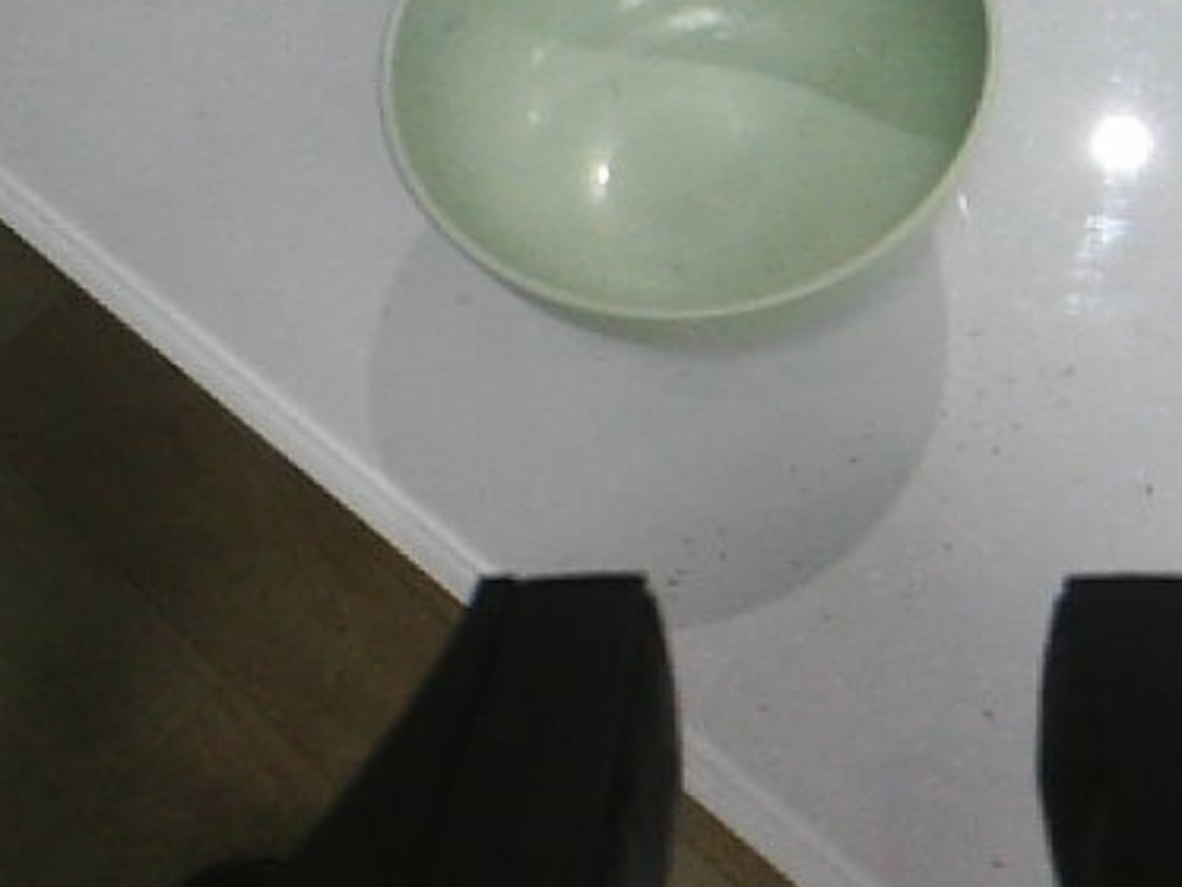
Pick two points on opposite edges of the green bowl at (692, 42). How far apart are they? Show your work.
Real span: about 13.0 cm
Edge pixels: (388, 66), (987, 66)
Apparent span = 987 - 388 = 599 px
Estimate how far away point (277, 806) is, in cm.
105.6
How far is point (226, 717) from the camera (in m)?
1.083
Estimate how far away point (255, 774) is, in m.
1.065
